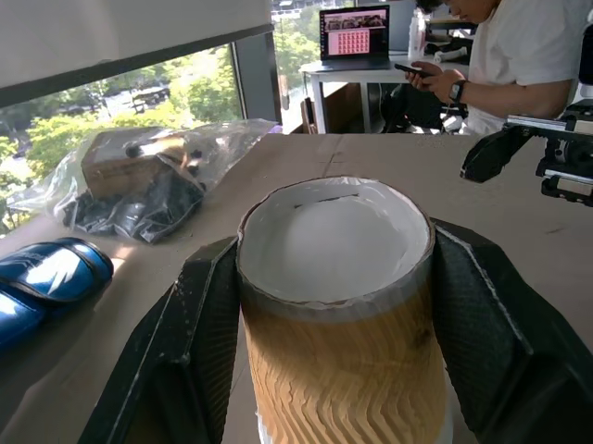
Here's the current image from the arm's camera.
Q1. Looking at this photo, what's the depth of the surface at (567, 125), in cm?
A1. 22.3 centimetres

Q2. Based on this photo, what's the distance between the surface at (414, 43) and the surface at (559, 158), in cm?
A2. 128.4 centimetres

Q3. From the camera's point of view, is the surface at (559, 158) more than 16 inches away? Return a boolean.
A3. false

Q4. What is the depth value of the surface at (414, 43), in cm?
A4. 132.7 centimetres

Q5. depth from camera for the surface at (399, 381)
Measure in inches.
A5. 3.4 inches

